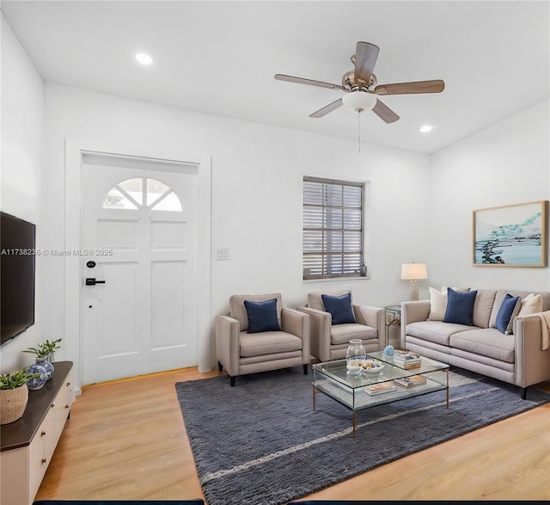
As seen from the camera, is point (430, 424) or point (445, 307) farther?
point (445, 307)

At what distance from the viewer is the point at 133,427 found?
2.51 m

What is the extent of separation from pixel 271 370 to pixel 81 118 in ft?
10.0

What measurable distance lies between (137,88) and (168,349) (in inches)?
104

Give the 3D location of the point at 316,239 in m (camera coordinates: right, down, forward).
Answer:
(0.56, -0.17, 4.52)

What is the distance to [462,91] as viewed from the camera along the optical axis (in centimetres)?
352

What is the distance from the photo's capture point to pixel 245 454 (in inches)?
83.5

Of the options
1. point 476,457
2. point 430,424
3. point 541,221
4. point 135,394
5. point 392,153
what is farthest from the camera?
point 392,153

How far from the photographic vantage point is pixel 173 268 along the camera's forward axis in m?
3.66

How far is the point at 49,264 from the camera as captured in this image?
3.02 meters

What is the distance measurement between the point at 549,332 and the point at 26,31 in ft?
15.9

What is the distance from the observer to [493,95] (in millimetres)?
3631

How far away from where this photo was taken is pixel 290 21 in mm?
2441

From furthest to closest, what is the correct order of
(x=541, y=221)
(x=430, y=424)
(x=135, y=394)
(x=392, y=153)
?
(x=392, y=153) > (x=541, y=221) > (x=135, y=394) > (x=430, y=424)

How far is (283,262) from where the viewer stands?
413 cm

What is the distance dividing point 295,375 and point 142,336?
163 centimetres

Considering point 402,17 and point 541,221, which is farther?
point 541,221

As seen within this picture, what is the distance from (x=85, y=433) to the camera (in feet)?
7.92

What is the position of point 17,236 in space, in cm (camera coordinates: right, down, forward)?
(-171, -11, 225)

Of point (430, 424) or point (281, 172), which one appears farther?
point (281, 172)

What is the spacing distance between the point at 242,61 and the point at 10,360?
2.84m

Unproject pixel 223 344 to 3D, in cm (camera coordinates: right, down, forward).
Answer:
(-52, 91, 336)

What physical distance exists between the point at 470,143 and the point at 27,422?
536 cm
